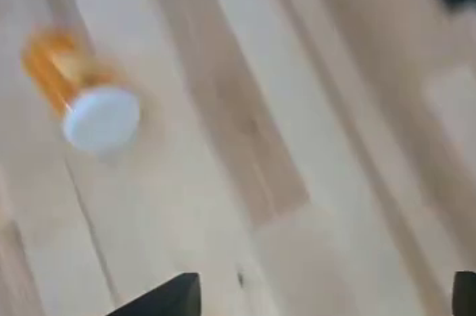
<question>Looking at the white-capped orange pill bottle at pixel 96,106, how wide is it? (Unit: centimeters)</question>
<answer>4.0 centimeters</answer>
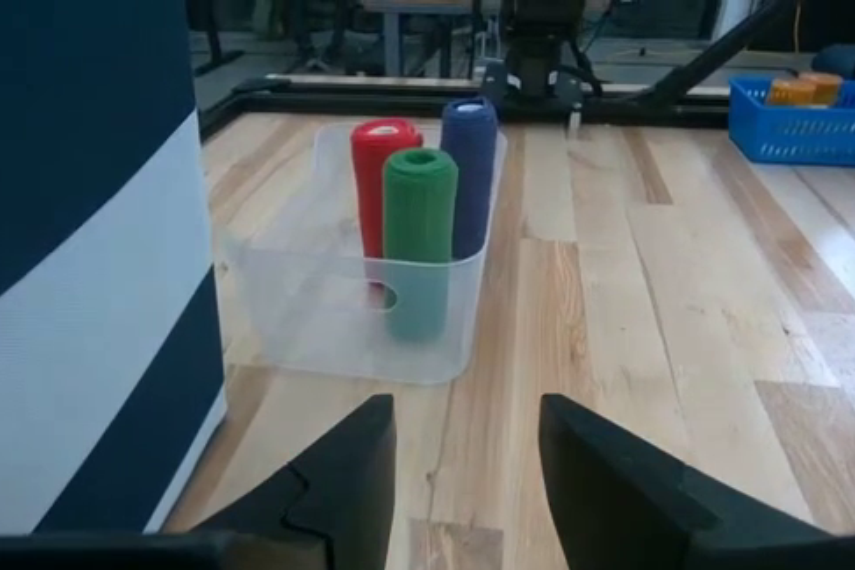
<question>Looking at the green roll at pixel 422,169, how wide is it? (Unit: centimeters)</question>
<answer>3.7 centimeters</answer>
